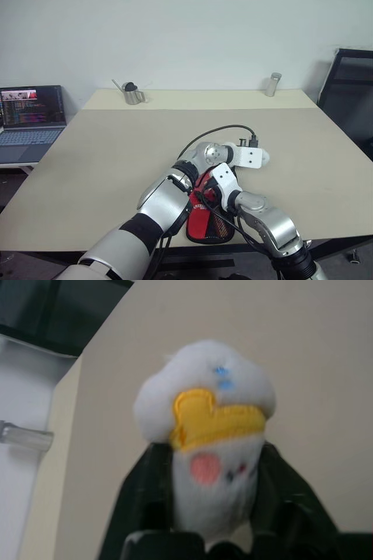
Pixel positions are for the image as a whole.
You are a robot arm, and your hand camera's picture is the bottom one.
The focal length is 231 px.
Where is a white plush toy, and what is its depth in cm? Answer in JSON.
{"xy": [207, 426], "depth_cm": 6.9}
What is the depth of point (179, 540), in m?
0.061
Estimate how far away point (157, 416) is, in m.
0.076
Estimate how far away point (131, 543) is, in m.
0.061
